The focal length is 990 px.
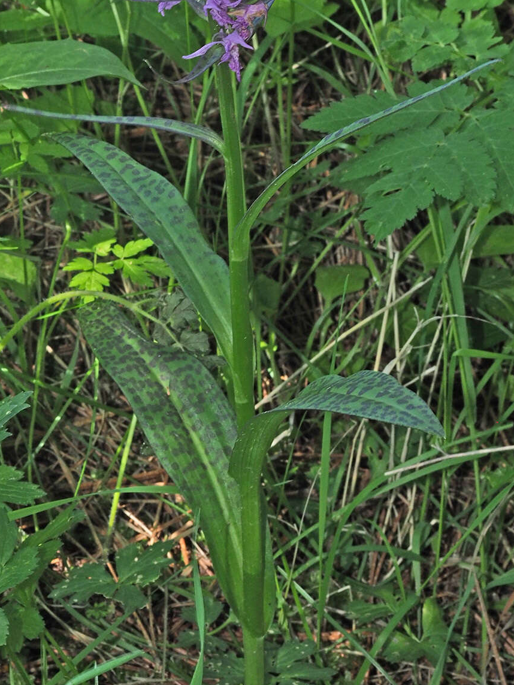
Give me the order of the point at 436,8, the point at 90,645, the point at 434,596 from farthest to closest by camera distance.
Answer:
the point at 436,8
the point at 434,596
the point at 90,645

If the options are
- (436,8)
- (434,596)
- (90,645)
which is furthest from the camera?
(436,8)

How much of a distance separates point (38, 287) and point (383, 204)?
107 centimetres

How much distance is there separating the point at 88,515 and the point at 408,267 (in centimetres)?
106

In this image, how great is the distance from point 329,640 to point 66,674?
623mm

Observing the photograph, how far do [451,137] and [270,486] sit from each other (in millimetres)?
933

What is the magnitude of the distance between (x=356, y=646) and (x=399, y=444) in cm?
49

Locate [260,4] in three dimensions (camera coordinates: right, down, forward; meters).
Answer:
(0.01, -0.54, 1.54)

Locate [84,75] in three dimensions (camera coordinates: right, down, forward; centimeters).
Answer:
(-38, -59, 215)

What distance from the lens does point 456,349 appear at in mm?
2450

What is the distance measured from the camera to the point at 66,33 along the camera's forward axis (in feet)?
9.35

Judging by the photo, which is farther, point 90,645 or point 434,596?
point 434,596

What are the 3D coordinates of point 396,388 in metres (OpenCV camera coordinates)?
(0.23, 0.08, 1.64)

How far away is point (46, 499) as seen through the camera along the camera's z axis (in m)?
2.49

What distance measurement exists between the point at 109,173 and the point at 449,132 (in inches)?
30.4

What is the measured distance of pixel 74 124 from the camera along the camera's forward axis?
2739mm

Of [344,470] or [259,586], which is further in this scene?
[344,470]

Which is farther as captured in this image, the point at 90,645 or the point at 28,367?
the point at 28,367

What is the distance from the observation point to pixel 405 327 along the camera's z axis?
2554mm

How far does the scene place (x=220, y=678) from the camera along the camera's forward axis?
7.04ft

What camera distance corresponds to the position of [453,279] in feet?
7.90

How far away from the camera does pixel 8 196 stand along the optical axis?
2767 millimetres

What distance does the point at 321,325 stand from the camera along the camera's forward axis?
267 cm
